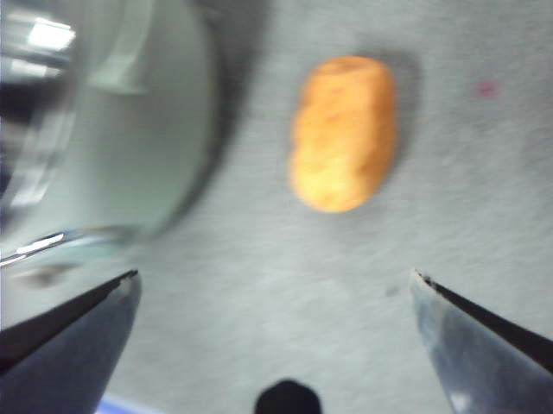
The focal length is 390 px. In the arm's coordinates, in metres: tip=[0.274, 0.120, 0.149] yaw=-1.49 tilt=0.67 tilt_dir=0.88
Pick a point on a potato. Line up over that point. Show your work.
Potato: pixel (344, 124)
Spot straight below the gripper: (387, 260)
Offset right in the image ≈ -0.011 m
Offset up in the image ≈ 0.080 m
Image right, in the arm's axes = (cos(yaw), sin(yaw)) = (cos(-1.49), sin(-1.49)) = (0.081, -0.997)
Image up, in the arm's axes = (-sin(yaw), cos(yaw)) = (0.997, 0.081)
Move = offset right × image right + offset up × image up = -0.011 × (0.081, -0.997) + 0.080 × (0.997, 0.081) = (0.079, 0.017) m
Target = tip + move = (0.274, 0.120) + (0.079, 0.017) = (0.353, 0.137) m
Distance to move = √(0.079² + 0.017²) = 0.081 m
Lined up before the move (within 0.02 m)? 0.081 ≥ 0.02, so no
